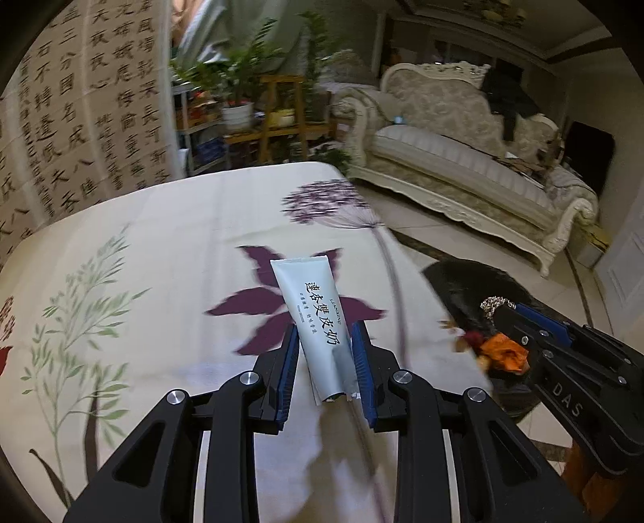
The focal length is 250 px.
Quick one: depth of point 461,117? 4.6 ft
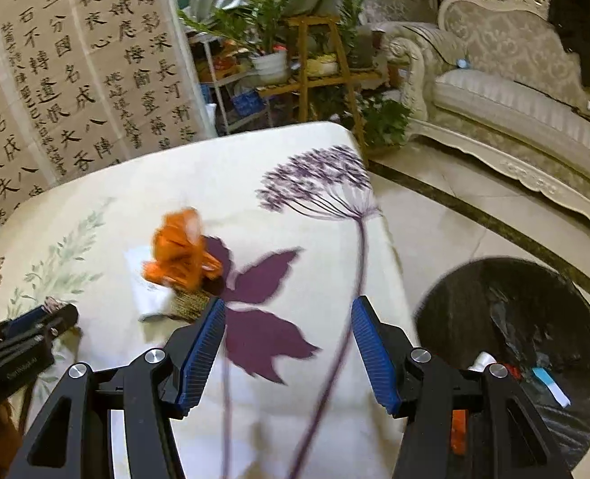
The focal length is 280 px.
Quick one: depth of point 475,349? 0.8 ft
